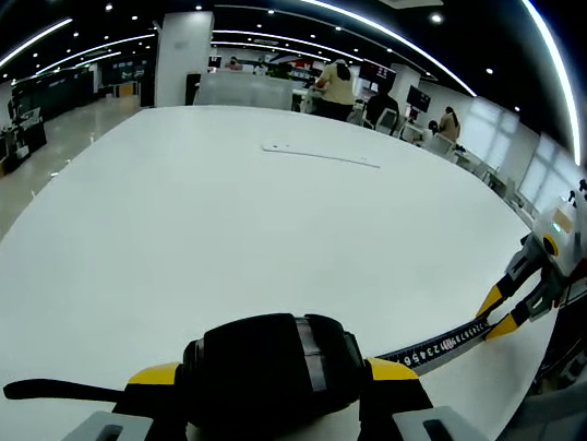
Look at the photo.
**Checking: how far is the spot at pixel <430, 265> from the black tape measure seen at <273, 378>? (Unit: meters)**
~0.283 meters

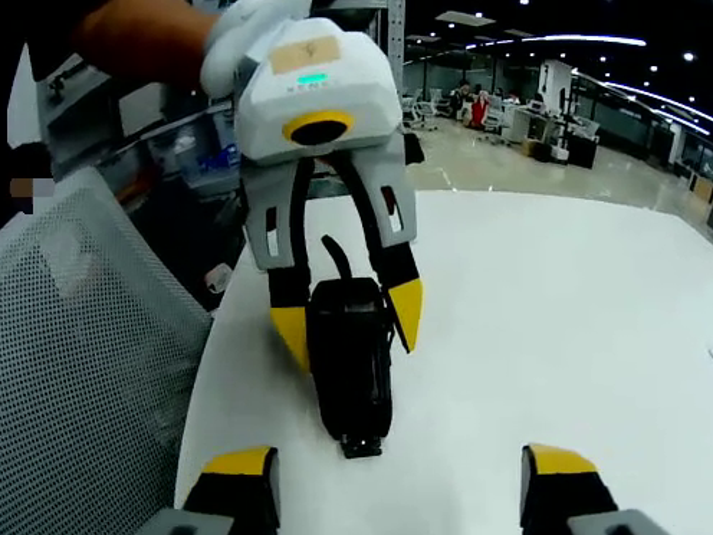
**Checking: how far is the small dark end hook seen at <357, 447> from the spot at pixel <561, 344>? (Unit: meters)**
~0.203 meters

